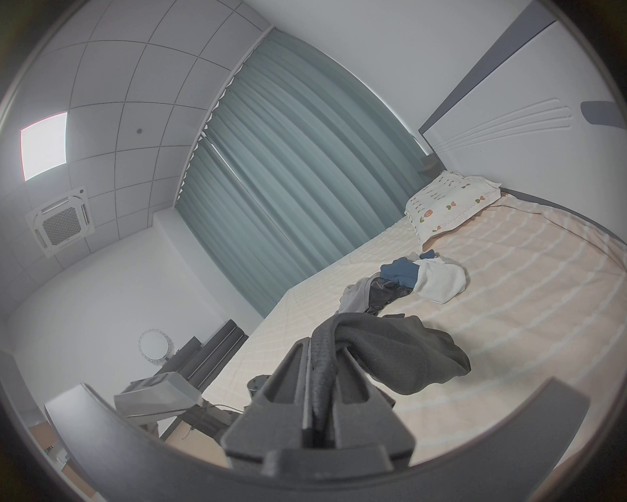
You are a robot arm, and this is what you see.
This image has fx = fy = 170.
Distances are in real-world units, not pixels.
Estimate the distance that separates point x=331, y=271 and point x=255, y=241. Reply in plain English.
Point x=331, y=271 and point x=255, y=241 sit about 129.7 centimetres from each other.
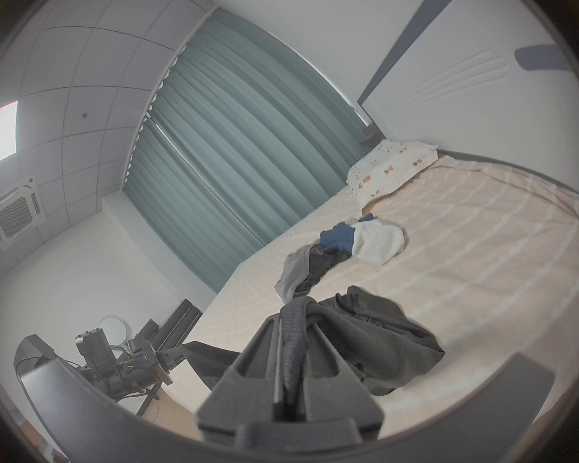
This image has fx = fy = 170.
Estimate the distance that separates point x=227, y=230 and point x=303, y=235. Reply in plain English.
Point x=227, y=230 and point x=303, y=235 sit about 135.4 centimetres from each other.
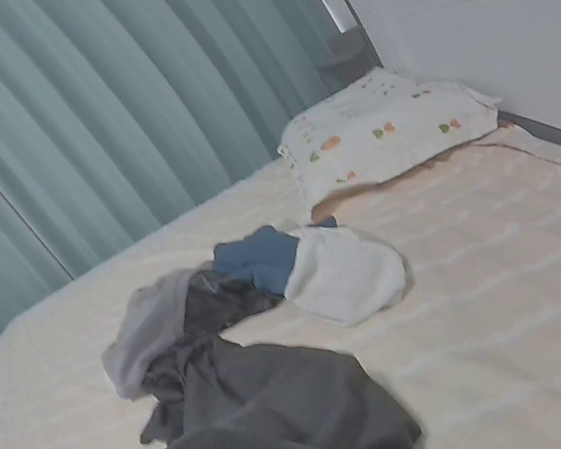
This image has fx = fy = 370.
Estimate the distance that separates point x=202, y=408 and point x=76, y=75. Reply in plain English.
Point x=202, y=408 and point x=76, y=75 sit about 159.9 centimetres from each other.
